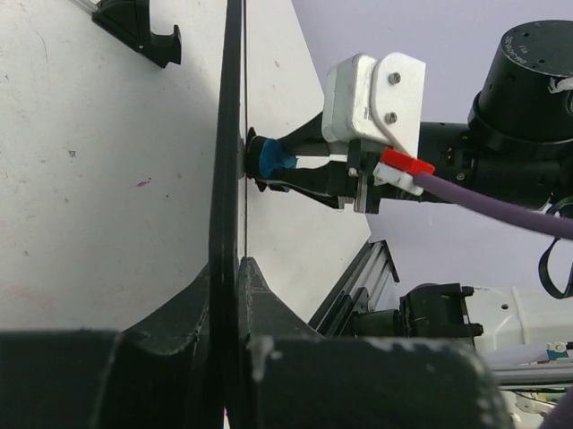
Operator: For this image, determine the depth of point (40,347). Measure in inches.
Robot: 1.2 in.
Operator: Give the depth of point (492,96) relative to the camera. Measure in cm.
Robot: 23.6 cm.
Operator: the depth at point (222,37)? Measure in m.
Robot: 0.438 m.
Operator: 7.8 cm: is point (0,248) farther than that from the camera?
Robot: Yes.
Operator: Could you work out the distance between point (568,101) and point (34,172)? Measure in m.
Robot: 0.288 m.
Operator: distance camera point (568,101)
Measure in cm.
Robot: 21.7 cm.
